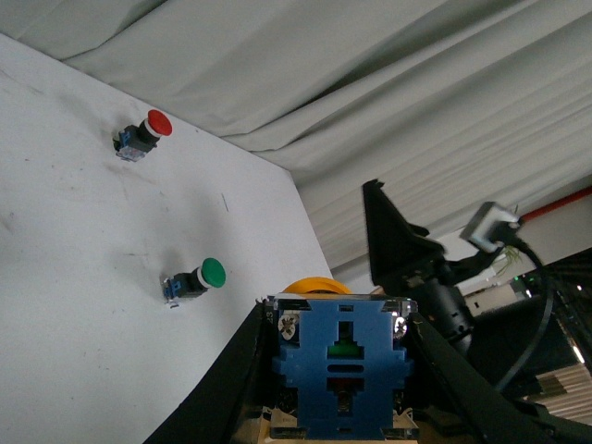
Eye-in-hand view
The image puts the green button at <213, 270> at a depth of 43.6 centimetres.
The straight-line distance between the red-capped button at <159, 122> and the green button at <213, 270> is 20.4 centimetres.
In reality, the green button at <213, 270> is 3.6 centimetres wide.
